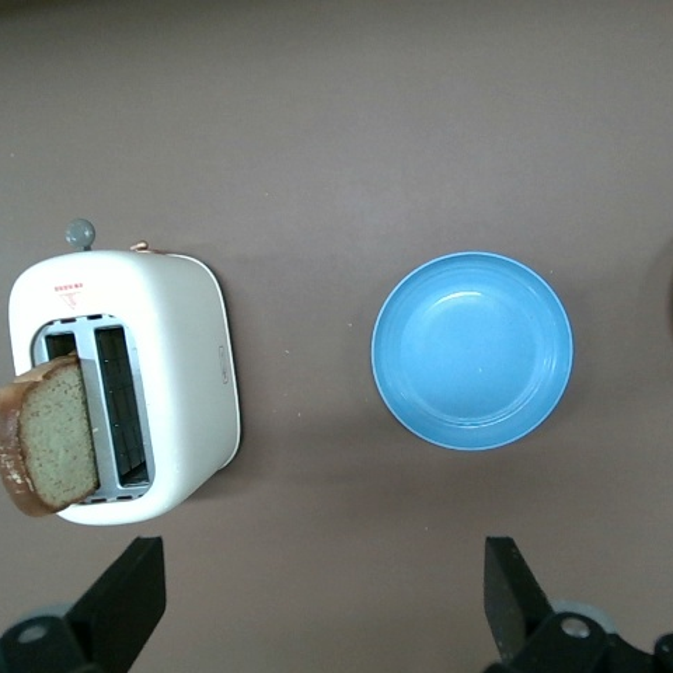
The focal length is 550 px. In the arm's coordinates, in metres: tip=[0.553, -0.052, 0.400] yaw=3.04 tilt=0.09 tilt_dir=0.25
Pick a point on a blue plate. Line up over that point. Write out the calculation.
Blue plate: pixel (473, 347)
Spot straight below the gripper: (384, 357)
Error right in the picture ≈ 0.090 m
Error up in the picture ≈ 0.008 m
Picture right, in the arm's axes = (cos(yaw), sin(yaw)) = (cos(3.04), sin(3.04)) = (-0.995, 0.101)
Picture up, in the arm's axes = (-sin(yaw), cos(yaw)) = (-0.101, -0.995)
Move = error right × picture right + error up × picture up = 0.090 × (-0.995, 0.101) + 0.008 × (-0.101, -0.995) = (-0.090, 0.001) m
Target = tip + move = (0.553, -0.052) + (-0.090, 0.001) = (0.463, -0.051) m
Length of the move = √((-0.090)² + 0.001²) = 0.090 m
Already lined up (within 0.02 m)? 0.090 ≥ 0.02, so no
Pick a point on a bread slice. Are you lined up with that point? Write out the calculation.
Bread slice: pixel (42, 445)
Spot straight below the gripper: (384, 357)
Error right in the picture ≈ -0.229 m
Error up in the picture ≈ -0.029 m
Picture right, in the arm's axes = (cos(yaw), sin(yaw)) = (cos(3.04), sin(3.04)) = (-0.995, 0.101)
Picture up, in the arm's axes = (-sin(yaw), cos(yaw)) = (-0.101, -0.995)
Move = error right × picture right + error up × picture up = -0.229 × (-0.995, 0.101) + (-0.029) × (-0.101, -0.995) = (0.231, 0.006) m
Target = tip + move = (0.553, -0.052) + (0.231, 0.006) = (0.784, -0.046) m
Length of the move = √(0.231² + 0.006²) = 0.231 m
Lined up (within 0.02 m)? 0.231 ≥ 0.02, so no
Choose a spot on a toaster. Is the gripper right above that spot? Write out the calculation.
Toaster: pixel (139, 311)
Spot straight below the gripper: (384, 357)
Error right in the picture ≈ -0.182 m
Error up in the picture ≈ 0.059 m
Picture right, in the arm's axes = (cos(yaw), sin(yaw)) = (cos(3.04), sin(3.04)) = (-0.995, 0.101)
Picture up, in the arm's axes = (-sin(yaw), cos(yaw)) = (-0.101, -0.995)
Move = error right × picture right + error up × picture up = -0.182 × (-0.995, 0.101) + 0.059 × (-0.101, -0.995) = (0.175, -0.077) m
Target = tip + move = (0.553, -0.052) + (0.175, -0.077) = (0.728, -0.129) m
Length of the move = √(0.175² + (-0.077)²) = 0.191 m
Lined up (within 0.02 m)? 0.191 ≥ 0.02, so no
